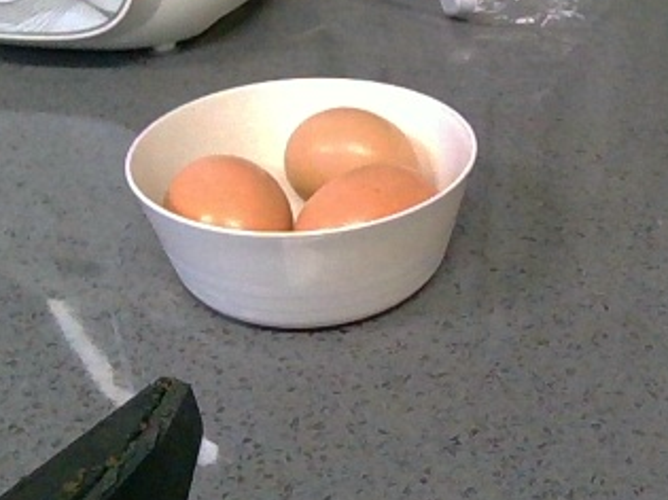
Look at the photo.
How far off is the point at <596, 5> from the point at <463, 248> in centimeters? 30.5
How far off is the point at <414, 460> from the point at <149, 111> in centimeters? 27.3
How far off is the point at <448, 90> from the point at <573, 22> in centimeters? 14.5
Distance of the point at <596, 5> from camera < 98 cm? Yes
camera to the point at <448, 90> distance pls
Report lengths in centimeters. 45.6
